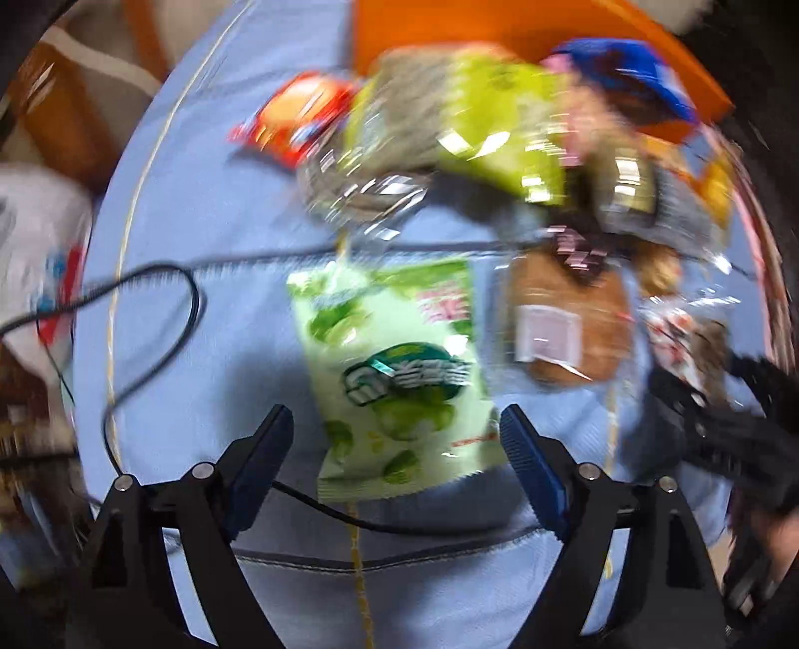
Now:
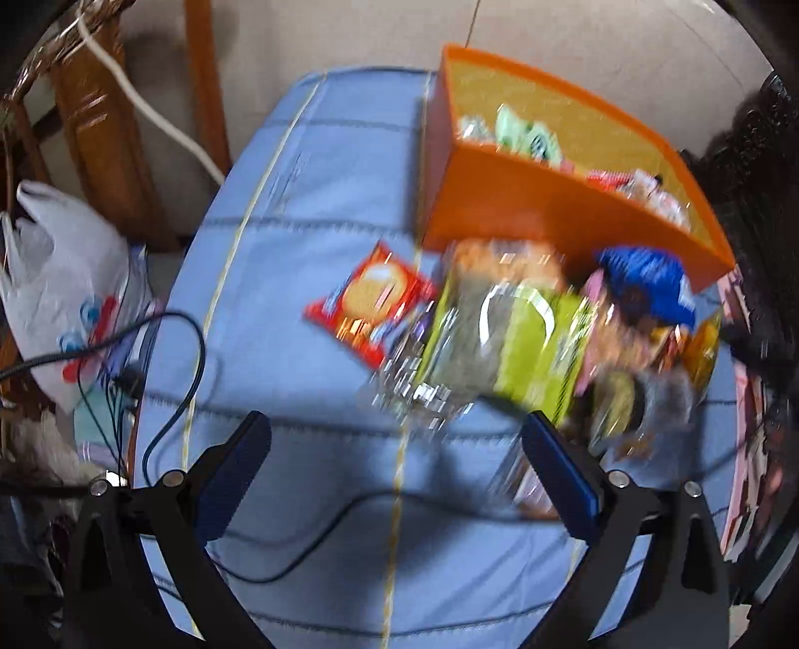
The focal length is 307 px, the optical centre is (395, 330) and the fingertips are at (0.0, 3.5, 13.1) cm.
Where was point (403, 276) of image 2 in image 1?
[332, 87]
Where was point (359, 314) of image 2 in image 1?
[280, 121]
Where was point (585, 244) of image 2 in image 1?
[537, 38]
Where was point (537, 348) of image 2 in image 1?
[491, 104]
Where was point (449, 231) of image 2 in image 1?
[378, 41]
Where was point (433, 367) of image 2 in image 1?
[364, 148]
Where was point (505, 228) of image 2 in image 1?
[439, 30]
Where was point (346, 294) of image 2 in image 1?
[266, 108]
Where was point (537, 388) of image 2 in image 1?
[507, 152]
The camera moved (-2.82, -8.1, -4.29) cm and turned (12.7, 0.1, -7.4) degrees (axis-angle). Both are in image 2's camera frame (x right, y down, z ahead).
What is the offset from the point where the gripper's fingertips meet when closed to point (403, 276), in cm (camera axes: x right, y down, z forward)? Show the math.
Same point in image 1: (332, 87)
Lens distortion: too large to triangulate
Depth by eye ≈ 21.2 cm
Right of the camera = (x - centre x) * depth / focal length = (403 - 395) * 21.2 / 307 = 0.6 cm
Down from the camera = (y - centre y) * depth / focal length = (276 - 330) * 21.2 / 307 = -3.7 cm
Offset = (right, down, depth) - fingertips = (0.6, -3.7, 21.2) - (0.0, 3.5, 13.1) = (0.6, -7.2, 8.1) cm
Between the fingers? no
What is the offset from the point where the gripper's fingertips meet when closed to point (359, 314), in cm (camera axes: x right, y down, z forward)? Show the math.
Same point in image 1: (280, 121)
Lens distortion: too large to triangulate
Depth by eye ≈ 19.9 cm
Right of the camera = (x - centre x) * depth / focal length = (359 - 395) * 19.9 / 307 = -2.3 cm
Down from the camera = (y - centre y) * depth / focal length = (314 - 330) * 19.9 / 307 = -1.0 cm
Offset = (right, down, depth) - fingertips = (-2.3, -1.0, 19.9) - (0.0, 3.5, 13.1) = (-2.3, -4.5, 6.8) cm
Between the fingers? no
